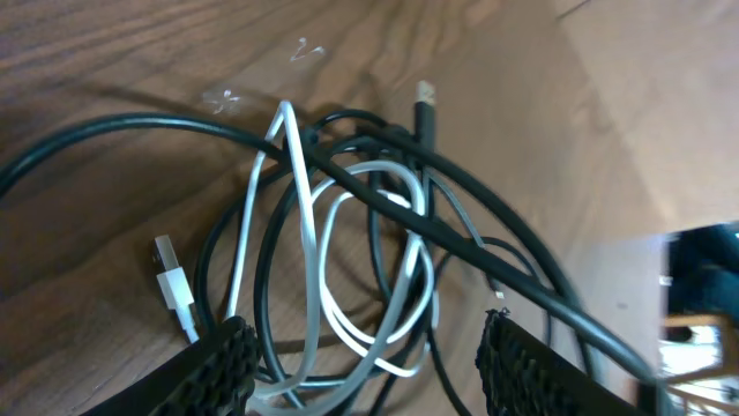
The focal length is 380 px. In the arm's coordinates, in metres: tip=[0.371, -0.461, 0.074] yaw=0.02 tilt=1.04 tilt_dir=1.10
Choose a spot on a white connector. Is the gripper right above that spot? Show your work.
White connector: pixel (173, 279)
Going straight down, the gripper lands at: (264, 348)
Offset right in the picture ≈ -0.036 m
Offset up in the picture ≈ 0.022 m
Picture right, in the arm's axes = (cos(yaw), sin(yaw)) = (cos(0.02), sin(0.02)) = (1.000, 0.020)
Picture up, in the arm's axes = (-sin(yaw), cos(yaw)) = (-0.020, 1.000)
Move = offset right × picture right + offset up × picture up = -0.036 × (1.000, 0.020) + 0.022 × (-0.020, 1.000) = (-0.036, 0.021) m
Goal = tip + move = (0.371, -0.461) + (-0.036, 0.021) = (0.335, -0.440) m
Length of the move = √((-0.036)² + 0.021²) = 0.042 m
Lined up (within 0.02 m)? 0.042 ≥ 0.02, so no
